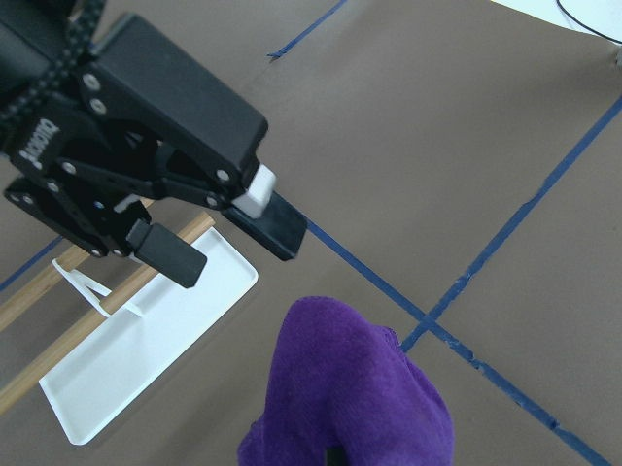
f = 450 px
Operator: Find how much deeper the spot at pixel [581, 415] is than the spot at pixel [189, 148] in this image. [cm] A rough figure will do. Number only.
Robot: 19
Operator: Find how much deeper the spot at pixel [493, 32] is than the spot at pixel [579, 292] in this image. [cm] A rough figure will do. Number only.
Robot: 18
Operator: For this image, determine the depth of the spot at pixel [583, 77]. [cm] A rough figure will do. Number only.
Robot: 52
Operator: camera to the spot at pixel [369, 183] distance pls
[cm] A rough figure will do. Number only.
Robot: 51
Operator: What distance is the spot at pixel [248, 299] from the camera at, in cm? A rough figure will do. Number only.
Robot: 48
